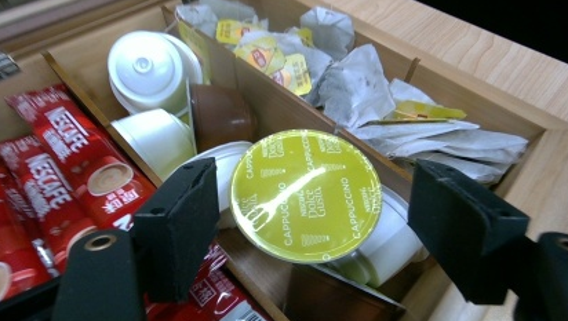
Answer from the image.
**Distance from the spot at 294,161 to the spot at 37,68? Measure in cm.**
14.8 centimeters

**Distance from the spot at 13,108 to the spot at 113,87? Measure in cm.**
4.9 centimeters

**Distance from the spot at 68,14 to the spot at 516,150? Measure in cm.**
23.1 centimeters

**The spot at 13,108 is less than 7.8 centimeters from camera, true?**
no

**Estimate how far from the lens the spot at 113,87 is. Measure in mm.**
160 millimeters

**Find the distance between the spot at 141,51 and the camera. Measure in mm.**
153 millimeters

